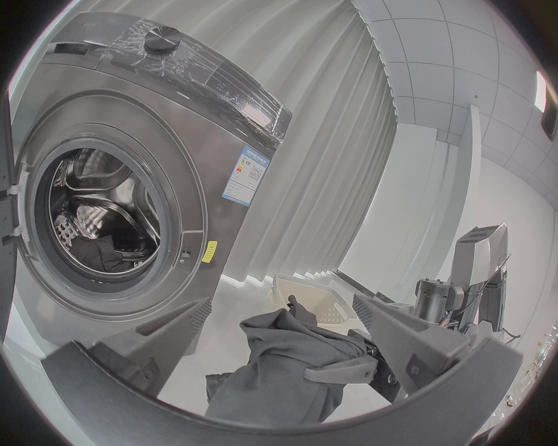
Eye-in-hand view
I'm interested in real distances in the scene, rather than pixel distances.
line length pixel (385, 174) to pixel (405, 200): 0.53 meters
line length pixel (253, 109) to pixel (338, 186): 1.22 meters
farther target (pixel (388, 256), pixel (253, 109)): pixel (388, 256)
